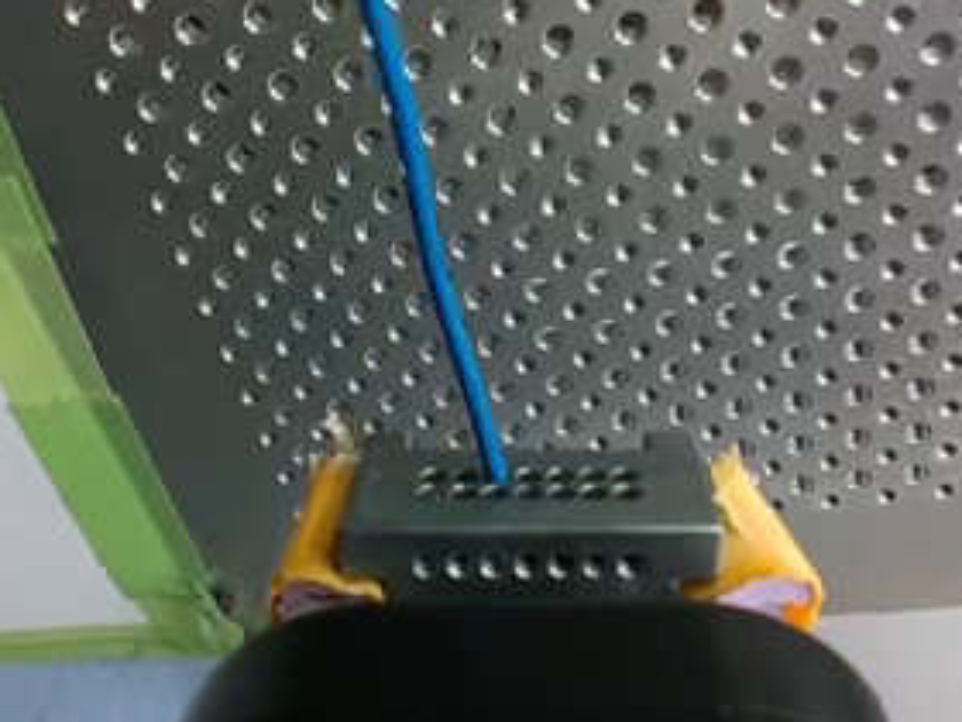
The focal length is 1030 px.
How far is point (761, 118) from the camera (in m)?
0.296
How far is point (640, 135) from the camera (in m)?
0.301
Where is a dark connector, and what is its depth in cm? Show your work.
Location: (534, 503)
Edges: (345, 517), (716, 517)
Apparent size = 716 - 345 = 371 px
Real size ≈ 3.9 cm
Depth = focal length * real size / apparent size = 1030 * 3.9 / 371 = 10.8 cm
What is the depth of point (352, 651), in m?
0.080
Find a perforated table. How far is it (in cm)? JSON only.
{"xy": [895, 166], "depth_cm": 30.3}
